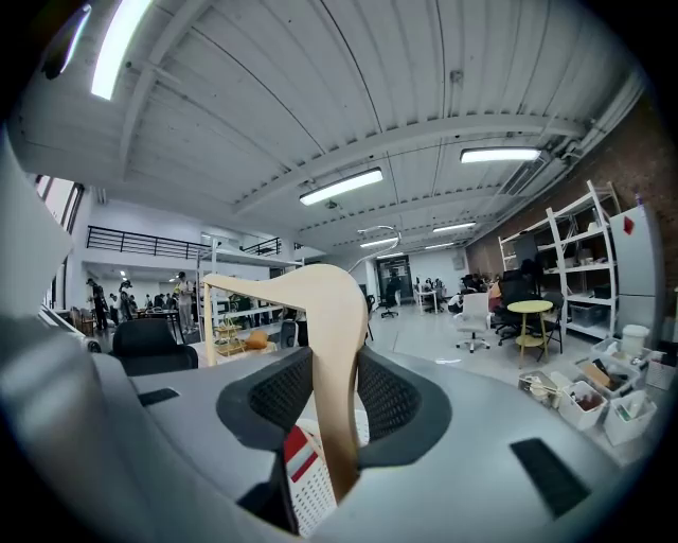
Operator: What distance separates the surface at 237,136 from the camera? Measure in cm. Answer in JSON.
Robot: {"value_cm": 129}
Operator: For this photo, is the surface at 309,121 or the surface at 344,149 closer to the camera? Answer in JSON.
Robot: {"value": "surface at 309,121"}
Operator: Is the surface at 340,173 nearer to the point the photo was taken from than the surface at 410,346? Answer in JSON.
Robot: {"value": true}
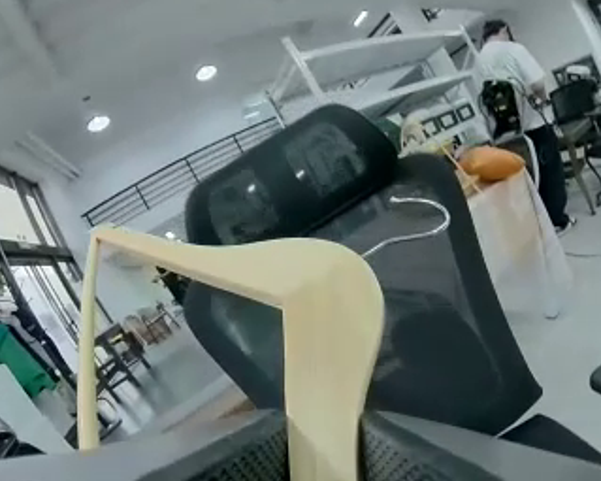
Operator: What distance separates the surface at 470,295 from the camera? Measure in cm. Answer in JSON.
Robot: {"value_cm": 39}
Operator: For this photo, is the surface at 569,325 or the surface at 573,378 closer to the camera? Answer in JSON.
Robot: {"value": "surface at 573,378"}
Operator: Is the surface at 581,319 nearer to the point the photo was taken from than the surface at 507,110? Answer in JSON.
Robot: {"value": true}
